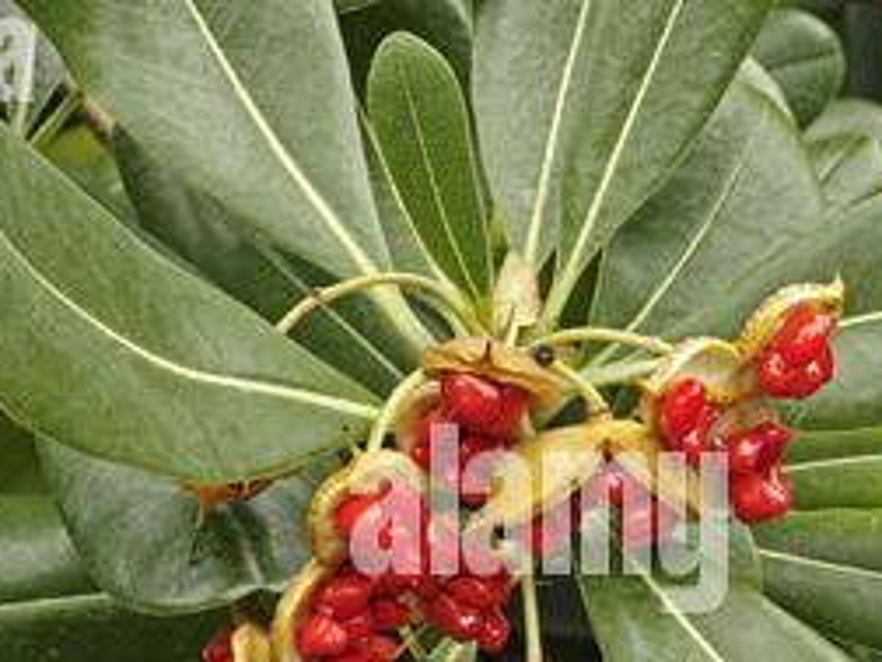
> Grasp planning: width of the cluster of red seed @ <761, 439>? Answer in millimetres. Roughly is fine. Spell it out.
Ten millimetres
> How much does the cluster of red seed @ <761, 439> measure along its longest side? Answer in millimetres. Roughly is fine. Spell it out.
Eighteen millimetres
